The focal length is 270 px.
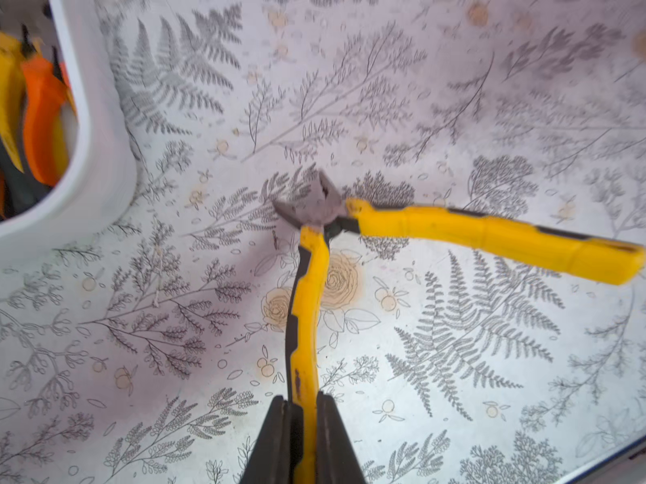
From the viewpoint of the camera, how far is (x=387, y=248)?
0.19 m

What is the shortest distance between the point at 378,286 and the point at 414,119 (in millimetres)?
116

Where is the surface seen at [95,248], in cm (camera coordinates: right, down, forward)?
(-15.5, 0.4, 17.8)

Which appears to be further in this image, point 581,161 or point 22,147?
point 581,161

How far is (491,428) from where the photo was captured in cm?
18.0

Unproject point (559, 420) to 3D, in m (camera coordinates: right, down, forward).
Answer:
(0.157, 0.111, 0.183)

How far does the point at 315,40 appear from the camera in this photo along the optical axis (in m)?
0.20

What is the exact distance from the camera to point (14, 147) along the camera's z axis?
0.509 feet

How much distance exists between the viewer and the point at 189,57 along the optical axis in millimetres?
198

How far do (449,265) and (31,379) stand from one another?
288 millimetres

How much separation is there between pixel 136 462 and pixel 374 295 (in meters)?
0.18

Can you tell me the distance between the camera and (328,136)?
19.7 cm

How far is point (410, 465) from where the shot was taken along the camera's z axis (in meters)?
0.17

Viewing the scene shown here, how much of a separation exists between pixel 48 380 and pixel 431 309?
0.26m

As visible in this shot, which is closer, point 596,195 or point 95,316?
point 95,316

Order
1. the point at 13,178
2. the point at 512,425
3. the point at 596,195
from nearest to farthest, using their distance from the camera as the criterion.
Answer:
1. the point at 13,178
2. the point at 512,425
3. the point at 596,195

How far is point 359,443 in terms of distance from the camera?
174mm
